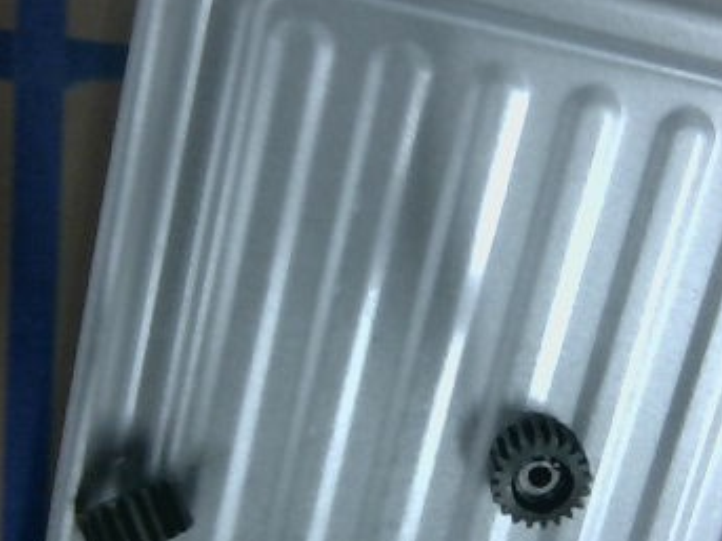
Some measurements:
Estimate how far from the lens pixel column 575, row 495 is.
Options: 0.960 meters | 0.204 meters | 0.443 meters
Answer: 0.204 meters
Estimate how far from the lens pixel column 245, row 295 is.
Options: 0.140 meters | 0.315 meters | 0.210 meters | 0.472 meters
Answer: 0.210 meters
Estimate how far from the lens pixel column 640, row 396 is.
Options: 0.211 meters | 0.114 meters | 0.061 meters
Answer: 0.211 meters
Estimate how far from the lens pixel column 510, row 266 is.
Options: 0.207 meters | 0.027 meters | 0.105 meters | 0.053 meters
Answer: 0.207 meters
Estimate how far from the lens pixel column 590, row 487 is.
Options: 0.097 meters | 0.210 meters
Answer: 0.210 meters
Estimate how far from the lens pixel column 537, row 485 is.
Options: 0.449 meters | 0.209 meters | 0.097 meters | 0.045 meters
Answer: 0.209 meters
